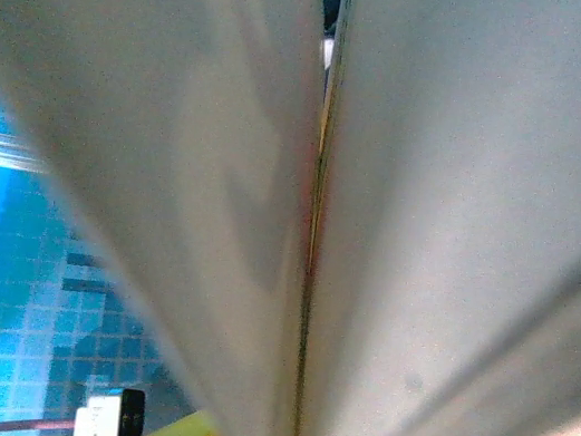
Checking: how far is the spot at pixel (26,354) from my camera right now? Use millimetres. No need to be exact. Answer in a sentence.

It's about 655 millimetres away.

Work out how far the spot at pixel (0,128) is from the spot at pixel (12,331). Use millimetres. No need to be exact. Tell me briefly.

316 millimetres

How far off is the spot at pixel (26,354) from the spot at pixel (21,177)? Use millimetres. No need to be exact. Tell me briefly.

Best guess: 285 millimetres.

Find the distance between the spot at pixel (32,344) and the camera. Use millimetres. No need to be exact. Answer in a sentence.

The spot at pixel (32,344) sits about 662 millimetres away.

